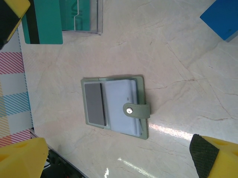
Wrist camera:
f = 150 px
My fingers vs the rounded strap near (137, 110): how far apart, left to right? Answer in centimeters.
2.7 cm right
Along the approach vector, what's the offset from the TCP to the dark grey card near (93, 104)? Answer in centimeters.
19.1 cm
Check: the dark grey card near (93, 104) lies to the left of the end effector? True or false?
true
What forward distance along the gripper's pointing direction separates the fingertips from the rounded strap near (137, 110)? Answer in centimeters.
10.6 cm
